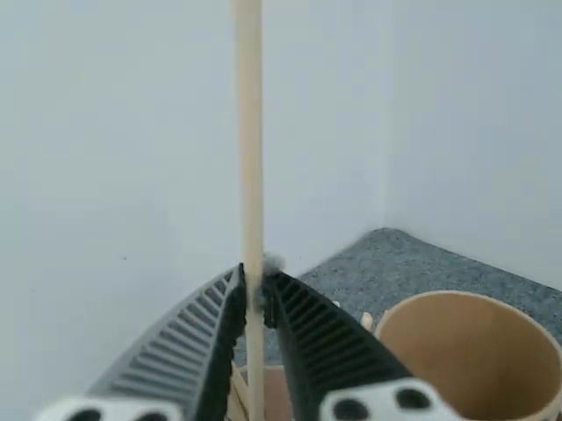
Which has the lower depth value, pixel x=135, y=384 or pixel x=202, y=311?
pixel x=135, y=384

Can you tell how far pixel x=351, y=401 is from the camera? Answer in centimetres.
7.4

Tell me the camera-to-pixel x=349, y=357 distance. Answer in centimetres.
9.0

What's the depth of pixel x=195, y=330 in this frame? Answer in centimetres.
9.6

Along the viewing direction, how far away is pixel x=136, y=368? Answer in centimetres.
8.6

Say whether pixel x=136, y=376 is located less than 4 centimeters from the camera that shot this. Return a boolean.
false

